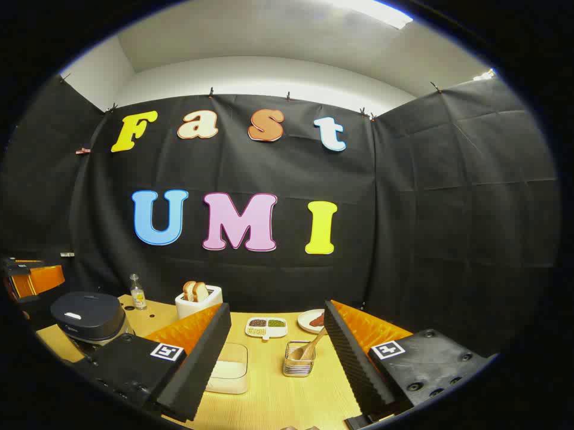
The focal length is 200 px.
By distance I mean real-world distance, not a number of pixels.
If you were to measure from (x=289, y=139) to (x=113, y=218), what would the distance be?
111.1 cm

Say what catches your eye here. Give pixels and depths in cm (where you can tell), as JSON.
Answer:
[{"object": "chopstick holder", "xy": [300, 364], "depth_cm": 31.5}, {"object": "table", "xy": [275, 407]}]

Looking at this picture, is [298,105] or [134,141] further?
[298,105]

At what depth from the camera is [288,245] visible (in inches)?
37.84

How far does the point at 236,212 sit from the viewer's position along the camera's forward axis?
3.005 feet

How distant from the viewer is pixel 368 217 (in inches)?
43.27

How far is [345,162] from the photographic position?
1112 mm

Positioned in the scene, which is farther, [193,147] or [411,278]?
[193,147]

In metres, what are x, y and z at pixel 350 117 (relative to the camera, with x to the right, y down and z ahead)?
(0.479, -0.818, 1.193)

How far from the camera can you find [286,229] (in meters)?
0.97

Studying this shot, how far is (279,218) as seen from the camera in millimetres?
967

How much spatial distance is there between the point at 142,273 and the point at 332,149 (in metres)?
1.36

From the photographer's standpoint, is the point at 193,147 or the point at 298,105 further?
the point at 298,105

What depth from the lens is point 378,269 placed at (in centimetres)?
101.0

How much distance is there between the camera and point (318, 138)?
108.9 cm

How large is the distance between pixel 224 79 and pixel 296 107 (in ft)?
2.00

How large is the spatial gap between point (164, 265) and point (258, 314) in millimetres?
542

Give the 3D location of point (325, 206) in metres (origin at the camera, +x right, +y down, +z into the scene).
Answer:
(0.212, -0.051, 1.038)
